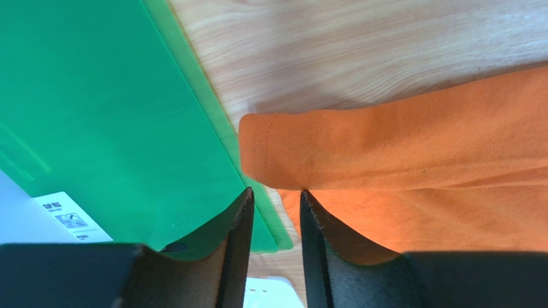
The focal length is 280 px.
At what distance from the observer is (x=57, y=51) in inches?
6.55

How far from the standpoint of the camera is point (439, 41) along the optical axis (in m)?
0.110

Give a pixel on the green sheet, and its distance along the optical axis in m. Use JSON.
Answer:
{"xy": [96, 96], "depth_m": 0.180}

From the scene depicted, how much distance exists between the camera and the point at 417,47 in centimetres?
11.4

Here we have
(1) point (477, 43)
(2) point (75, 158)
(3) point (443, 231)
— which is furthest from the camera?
(2) point (75, 158)

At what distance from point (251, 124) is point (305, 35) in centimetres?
4.8

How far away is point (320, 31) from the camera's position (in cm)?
12.0

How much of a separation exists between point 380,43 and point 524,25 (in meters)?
0.049

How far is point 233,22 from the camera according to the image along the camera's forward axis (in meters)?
0.129

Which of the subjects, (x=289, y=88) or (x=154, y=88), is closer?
(x=289, y=88)

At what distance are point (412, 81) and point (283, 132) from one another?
0.204 ft

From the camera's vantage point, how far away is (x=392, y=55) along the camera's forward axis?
0.118m

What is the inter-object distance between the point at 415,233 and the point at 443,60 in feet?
0.342

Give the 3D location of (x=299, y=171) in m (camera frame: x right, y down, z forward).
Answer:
(0.011, 0.007, 0.141)

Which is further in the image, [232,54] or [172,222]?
[172,222]

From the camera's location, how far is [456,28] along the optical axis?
0.348 feet

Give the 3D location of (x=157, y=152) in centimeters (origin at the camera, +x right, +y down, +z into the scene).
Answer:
(-8.5, -0.3, 19.5)

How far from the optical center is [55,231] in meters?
0.288
